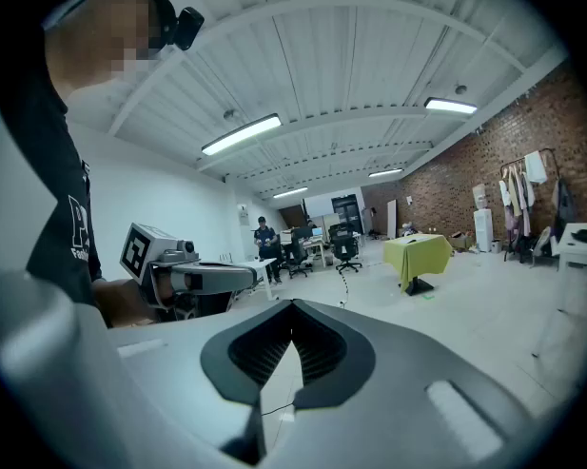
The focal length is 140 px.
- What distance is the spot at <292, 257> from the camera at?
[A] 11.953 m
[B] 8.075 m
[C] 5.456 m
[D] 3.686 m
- [D]
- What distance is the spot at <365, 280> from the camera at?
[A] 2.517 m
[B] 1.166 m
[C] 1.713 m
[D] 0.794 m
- [A]
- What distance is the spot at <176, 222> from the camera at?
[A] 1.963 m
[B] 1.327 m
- [A]
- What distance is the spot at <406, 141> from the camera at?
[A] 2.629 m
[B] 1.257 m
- [A]
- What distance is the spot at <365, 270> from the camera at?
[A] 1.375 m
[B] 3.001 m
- [B]
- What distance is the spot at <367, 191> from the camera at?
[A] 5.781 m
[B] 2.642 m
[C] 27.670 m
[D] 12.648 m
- [A]
